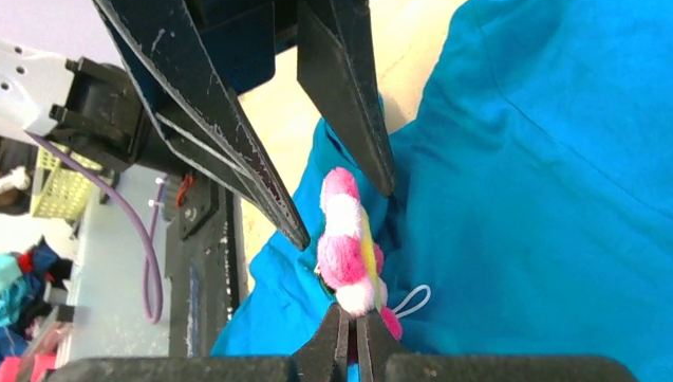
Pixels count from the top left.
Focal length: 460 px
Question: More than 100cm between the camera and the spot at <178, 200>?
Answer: no

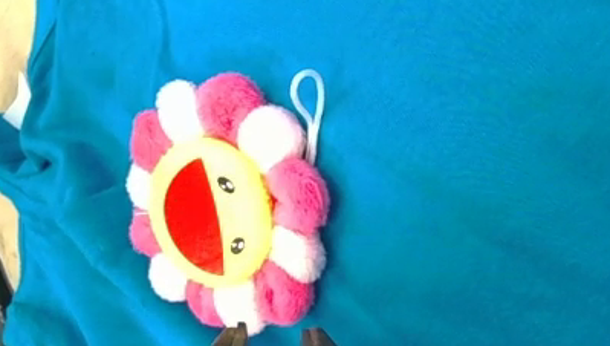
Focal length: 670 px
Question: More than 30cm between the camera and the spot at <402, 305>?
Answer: no

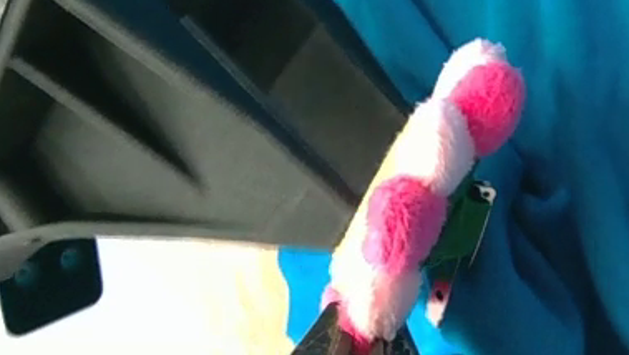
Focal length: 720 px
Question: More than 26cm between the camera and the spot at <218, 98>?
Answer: no

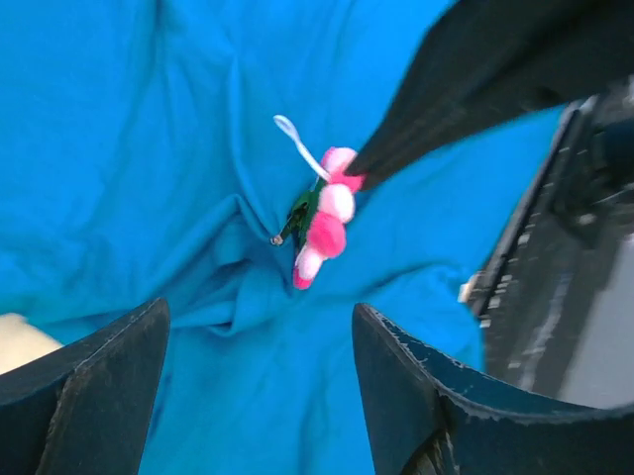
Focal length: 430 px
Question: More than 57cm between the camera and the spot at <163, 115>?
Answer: no

